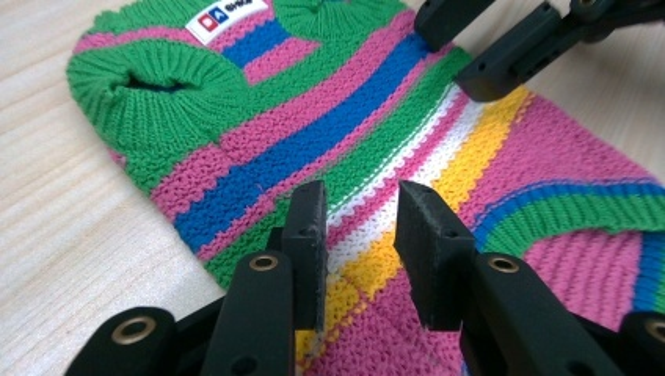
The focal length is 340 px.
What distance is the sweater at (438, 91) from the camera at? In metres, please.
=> That's 0.160 m.
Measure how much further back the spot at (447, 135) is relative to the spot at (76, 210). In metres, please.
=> Depth difference is 0.031 m.
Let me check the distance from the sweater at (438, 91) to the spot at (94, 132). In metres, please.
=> Looks like 0.148 m.
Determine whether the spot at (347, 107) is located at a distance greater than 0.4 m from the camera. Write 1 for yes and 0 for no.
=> 0
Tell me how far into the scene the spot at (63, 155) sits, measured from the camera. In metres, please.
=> That's 0.127 m.
